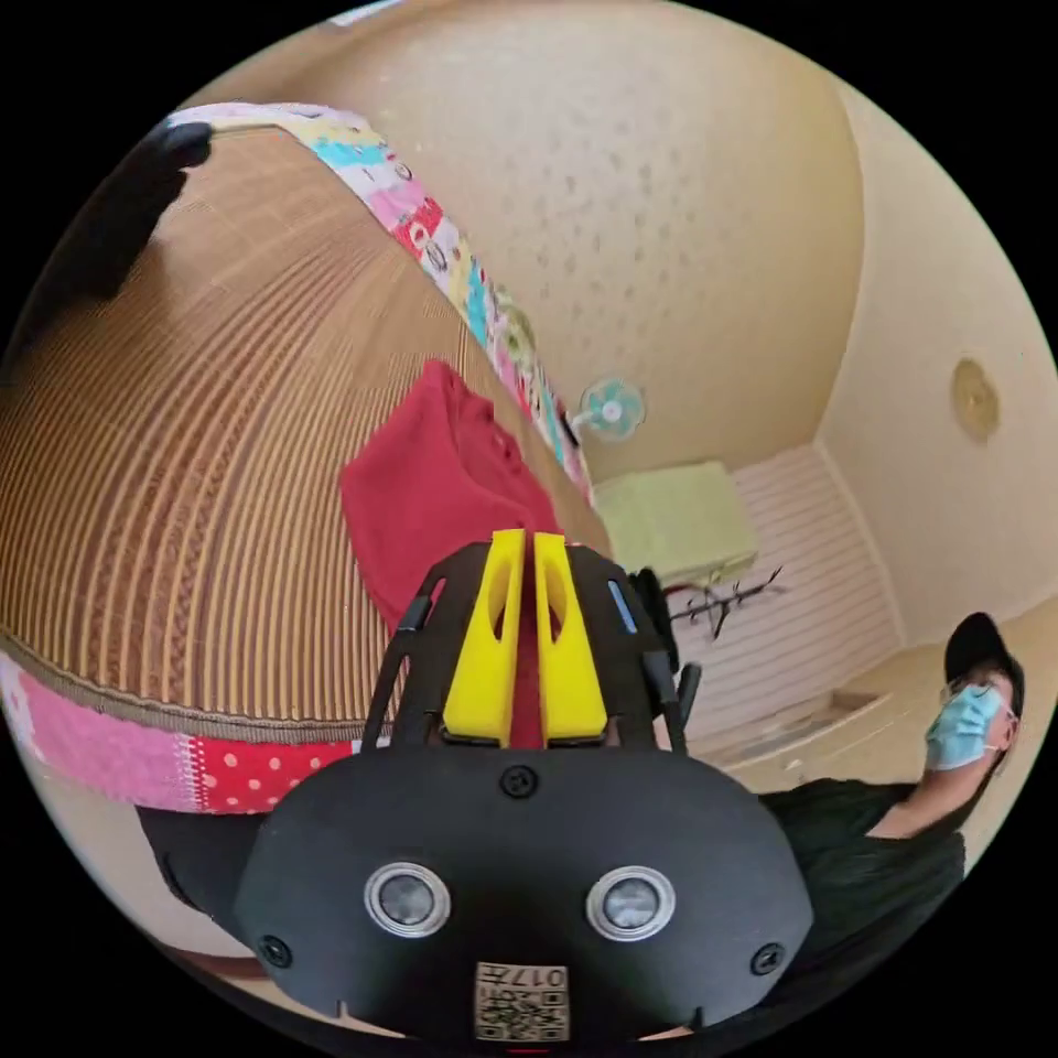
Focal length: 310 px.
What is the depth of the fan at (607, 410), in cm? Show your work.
True size ≈ 36.4 cm
Opposite edges: (581, 398), (638, 426)
Size in pixels = √((638 - 581)² + (426 - 398)²) = 64 px
Distance from the camera = focal length · true size / size in pixels = 310 · 36.4 / 64 = 176.3 cm
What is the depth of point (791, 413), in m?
2.11
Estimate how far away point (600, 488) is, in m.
2.74
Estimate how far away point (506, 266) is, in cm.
111.9
